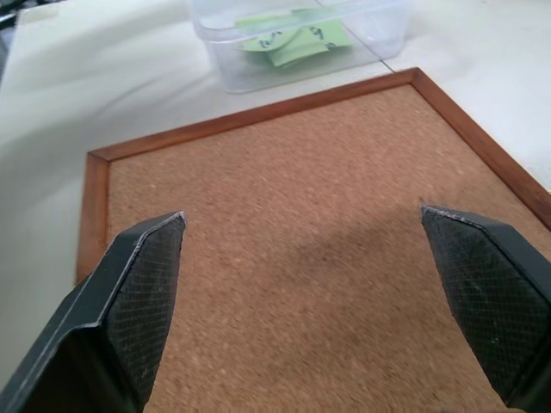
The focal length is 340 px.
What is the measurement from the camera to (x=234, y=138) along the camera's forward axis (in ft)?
0.89

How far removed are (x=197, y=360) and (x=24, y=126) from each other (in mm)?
307

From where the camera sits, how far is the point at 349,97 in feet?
0.96

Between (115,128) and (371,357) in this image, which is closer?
(371,357)

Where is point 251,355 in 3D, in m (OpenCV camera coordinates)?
(-0.009, 0.075, 0.169)

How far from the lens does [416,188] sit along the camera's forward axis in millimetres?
226

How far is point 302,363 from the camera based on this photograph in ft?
0.54

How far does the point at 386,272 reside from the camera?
19.0 centimetres

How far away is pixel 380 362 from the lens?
16.2 cm

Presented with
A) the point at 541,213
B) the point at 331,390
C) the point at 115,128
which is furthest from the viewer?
the point at 115,128

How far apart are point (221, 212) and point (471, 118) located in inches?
8.09

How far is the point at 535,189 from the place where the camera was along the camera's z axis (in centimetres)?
21.4

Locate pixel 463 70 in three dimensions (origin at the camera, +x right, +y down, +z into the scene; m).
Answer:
(0.186, -0.131, 0.322)

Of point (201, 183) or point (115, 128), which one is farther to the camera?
point (115, 128)

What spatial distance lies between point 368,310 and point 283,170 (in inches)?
4.47

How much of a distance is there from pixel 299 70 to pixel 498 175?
203 millimetres

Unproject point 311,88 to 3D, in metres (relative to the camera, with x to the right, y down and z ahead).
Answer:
(0.039, -0.113, 0.324)

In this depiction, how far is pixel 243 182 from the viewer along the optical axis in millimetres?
243

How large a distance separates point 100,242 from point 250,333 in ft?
0.39

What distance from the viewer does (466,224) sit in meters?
0.08

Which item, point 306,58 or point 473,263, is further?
point 306,58

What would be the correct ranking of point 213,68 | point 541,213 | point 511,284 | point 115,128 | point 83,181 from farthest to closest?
point 213,68, point 115,128, point 83,181, point 541,213, point 511,284

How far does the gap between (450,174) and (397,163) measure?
36 millimetres
